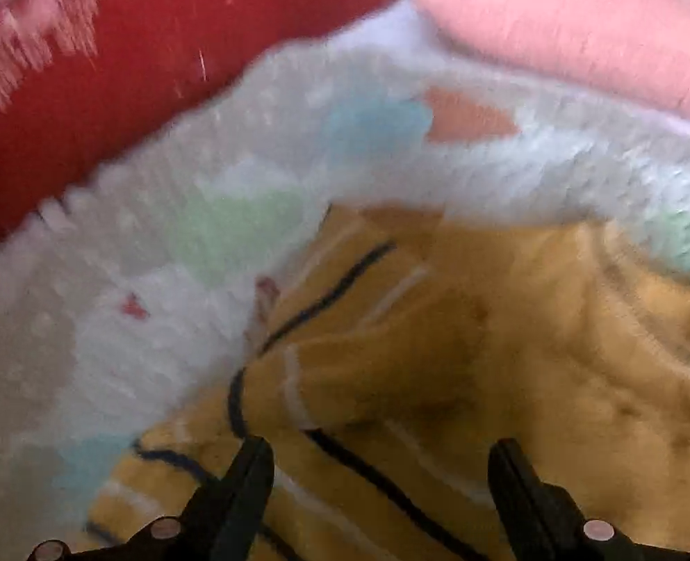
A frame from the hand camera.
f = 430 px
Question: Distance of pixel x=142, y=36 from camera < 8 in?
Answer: No.

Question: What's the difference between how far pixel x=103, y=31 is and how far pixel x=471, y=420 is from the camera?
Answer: 5.7 in.

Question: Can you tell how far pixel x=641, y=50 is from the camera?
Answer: 11.5 in.

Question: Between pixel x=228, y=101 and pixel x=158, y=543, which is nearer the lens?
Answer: Pixel x=158, y=543.

